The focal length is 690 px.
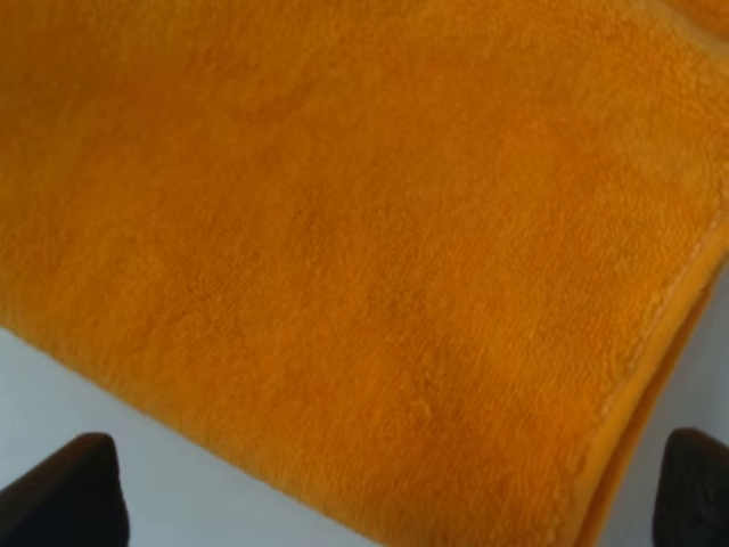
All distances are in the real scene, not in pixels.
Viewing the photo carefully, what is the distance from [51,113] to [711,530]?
0.18 metres

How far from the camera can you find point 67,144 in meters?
0.19

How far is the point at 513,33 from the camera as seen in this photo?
0.602ft

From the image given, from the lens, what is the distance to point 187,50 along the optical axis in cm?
19.3

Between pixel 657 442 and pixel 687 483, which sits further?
pixel 657 442

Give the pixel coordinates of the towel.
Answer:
(343, 229)

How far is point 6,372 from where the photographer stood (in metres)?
0.23

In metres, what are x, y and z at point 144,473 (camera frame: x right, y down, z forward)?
(-0.072, 0.064, 0.226)

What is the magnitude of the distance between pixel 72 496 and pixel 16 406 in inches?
5.38

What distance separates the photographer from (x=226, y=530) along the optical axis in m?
0.22

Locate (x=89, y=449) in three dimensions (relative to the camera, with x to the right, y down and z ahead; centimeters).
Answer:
(-4.6, 2.9, 11.7)

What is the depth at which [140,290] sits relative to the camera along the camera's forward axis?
0.597ft

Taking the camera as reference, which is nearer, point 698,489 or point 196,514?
point 698,489

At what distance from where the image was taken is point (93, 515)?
117 mm

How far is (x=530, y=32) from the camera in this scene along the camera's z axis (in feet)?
0.60

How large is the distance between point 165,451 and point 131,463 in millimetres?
13
